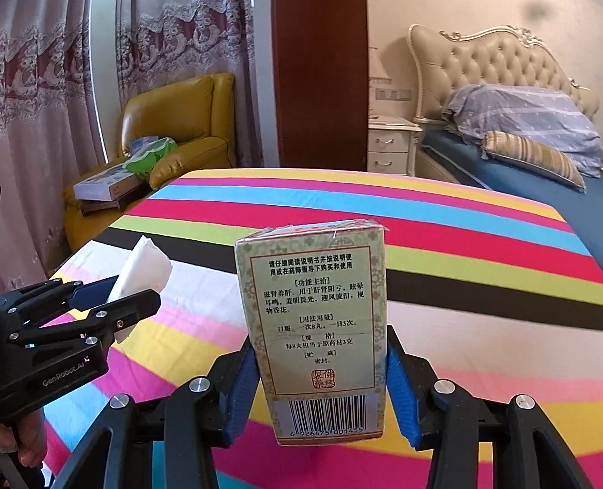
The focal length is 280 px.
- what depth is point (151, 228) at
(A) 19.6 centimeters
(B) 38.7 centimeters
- B
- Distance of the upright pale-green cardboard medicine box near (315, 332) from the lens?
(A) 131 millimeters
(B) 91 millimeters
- B
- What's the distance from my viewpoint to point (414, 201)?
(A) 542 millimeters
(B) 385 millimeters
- B
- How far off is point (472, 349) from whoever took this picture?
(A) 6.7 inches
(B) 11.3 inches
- A
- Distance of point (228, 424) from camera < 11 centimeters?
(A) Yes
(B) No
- A
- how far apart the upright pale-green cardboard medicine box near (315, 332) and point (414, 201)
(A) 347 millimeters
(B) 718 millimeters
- A
